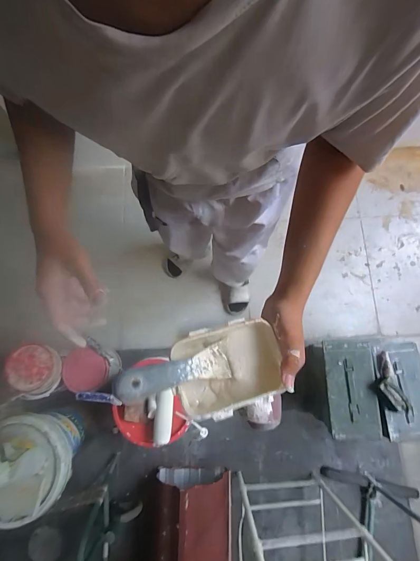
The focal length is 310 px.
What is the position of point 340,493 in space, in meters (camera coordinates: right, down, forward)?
(0.529, 0.863, 1.254)

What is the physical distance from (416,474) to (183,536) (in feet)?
3.206

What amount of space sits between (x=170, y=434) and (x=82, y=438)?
1.261 feet

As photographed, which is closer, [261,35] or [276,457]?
[261,35]

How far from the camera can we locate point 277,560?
1.174 metres

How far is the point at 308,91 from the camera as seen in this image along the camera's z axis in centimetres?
24.2

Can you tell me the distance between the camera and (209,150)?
343 millimetres

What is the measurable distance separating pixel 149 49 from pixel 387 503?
160.0cm

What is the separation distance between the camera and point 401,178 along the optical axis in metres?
1.566

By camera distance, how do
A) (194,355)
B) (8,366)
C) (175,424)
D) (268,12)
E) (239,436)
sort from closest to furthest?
(268,12)
(194,355)
(175,424)
(8,366)
(239,436)

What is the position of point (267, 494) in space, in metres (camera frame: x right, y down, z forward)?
(0.234, 0.872, 1.264)

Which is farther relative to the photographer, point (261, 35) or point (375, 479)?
point (375, 479)

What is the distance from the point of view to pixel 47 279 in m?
0.383

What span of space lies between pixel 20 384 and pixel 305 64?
4.358ft

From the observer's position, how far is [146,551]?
1156 mm

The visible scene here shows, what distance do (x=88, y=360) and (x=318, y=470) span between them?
1055 millimetres

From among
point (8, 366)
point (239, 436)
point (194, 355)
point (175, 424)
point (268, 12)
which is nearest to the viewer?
point (268, 12)

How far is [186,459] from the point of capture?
4.292 ft

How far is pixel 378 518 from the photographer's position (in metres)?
1.203

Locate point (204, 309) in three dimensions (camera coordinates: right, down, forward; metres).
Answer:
(-0.026, 0.132, 1.426)

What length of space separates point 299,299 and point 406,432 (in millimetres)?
879

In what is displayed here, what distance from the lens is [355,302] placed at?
1443mm

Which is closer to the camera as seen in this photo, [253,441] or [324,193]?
[324,193]
